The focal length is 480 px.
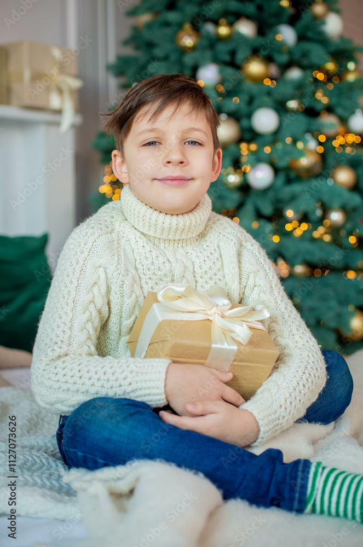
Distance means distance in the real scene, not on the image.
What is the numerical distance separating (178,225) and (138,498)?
55 cm

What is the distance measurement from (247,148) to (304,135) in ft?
0.82

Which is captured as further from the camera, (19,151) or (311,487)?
(19,151)

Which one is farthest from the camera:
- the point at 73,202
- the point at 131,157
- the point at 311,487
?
the point at 73,202

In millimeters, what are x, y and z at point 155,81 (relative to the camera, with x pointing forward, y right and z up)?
(1024, -55, 413)

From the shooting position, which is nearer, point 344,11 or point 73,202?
point 73,202

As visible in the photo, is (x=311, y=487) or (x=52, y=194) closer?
(x=311, y=487)

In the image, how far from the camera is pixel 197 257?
1.04 m

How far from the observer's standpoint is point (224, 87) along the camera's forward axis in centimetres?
201

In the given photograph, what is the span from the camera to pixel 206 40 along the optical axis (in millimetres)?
2002

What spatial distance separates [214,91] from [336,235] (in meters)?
0.88

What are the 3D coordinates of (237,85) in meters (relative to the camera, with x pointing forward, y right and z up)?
(2.03, 0.24, 0.80)

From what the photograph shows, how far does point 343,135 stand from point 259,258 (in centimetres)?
141

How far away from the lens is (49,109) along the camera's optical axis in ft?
7.04

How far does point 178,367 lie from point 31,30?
6.88 ft

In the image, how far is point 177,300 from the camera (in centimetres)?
85

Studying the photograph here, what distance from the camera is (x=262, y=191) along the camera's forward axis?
2.10 m

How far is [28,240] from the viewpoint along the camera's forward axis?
1.68 m

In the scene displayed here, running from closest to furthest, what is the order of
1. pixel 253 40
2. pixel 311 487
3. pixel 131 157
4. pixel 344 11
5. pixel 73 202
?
pixel 311 487 → pixel 131 157 → pixel 253 40 → pixel 73 202 → pixel 344 11

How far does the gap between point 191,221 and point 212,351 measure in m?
0.32

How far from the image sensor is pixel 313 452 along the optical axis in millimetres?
868

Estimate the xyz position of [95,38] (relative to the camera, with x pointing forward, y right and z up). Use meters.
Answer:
(2.56, -0.46, 1.26)

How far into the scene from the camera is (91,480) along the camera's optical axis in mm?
719
